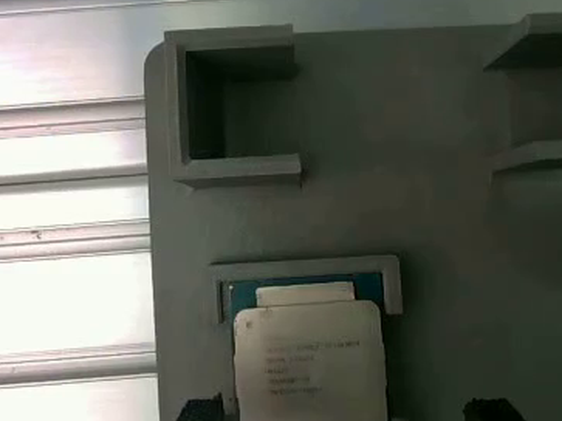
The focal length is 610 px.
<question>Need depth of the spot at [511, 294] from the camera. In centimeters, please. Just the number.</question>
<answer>19.2</answer>
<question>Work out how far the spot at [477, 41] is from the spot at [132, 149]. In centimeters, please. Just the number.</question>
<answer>11.6</answer>
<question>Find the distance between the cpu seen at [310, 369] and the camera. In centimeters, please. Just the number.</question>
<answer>17.9</answer>
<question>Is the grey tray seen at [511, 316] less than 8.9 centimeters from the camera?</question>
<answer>no</answer>
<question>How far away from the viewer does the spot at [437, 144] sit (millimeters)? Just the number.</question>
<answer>191</answer>
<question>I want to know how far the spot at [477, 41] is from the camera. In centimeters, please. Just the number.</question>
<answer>19.1</answer>
